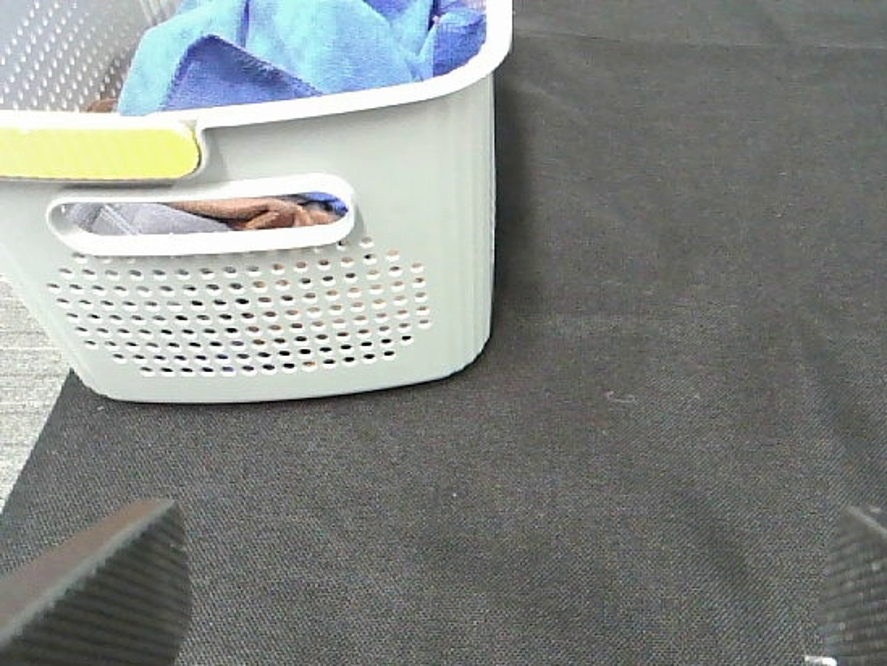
The forward distance from the fingertips along the gripper's axis to the grey basket at [277, 275] is 254 mm.
Relative to the jaws, the side-to-side position of the grey basket at [277, 275] is 105 mm left.
